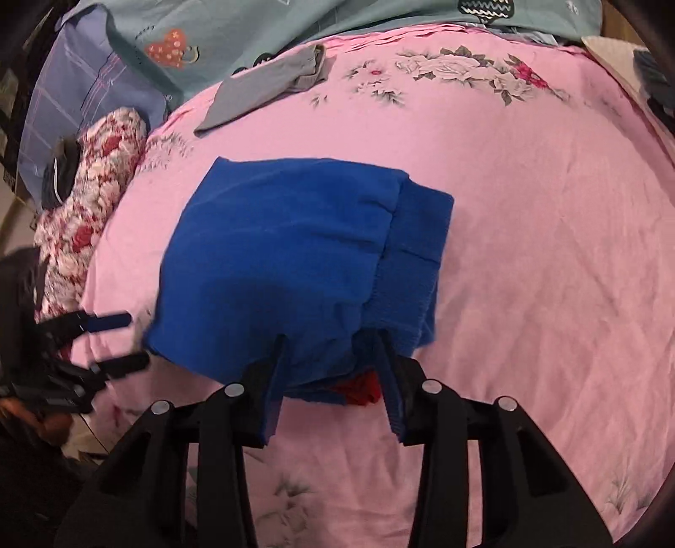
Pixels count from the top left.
How far back from the lens is the ribbed waistband? Use cm.
about 13.0 cm
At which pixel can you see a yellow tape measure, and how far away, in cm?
no yellow tape measure in view
